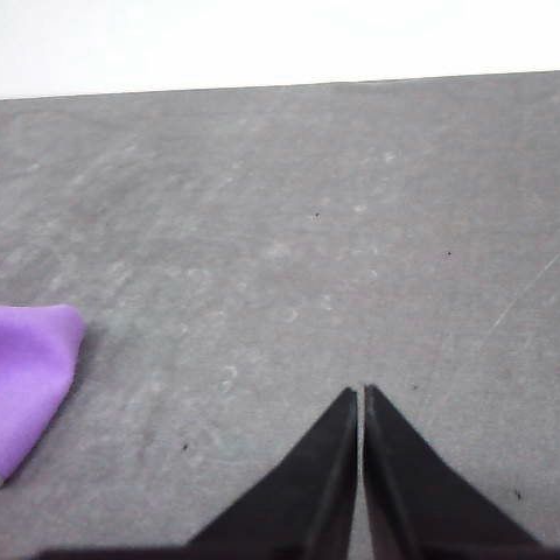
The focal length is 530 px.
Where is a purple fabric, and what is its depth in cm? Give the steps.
Location: (28, 344)
Edges: (30, 308), (30, 449)
Size in pixels = 449 − 308 = 141 px
Real size ≈ 9.3 cm
Distance from the camera = focal length × real size / size in pixels = 530 × 9.3 / 141 = 35.0 cm
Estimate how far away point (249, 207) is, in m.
0.510
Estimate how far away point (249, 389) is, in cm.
35.1
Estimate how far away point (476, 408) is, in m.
0.320
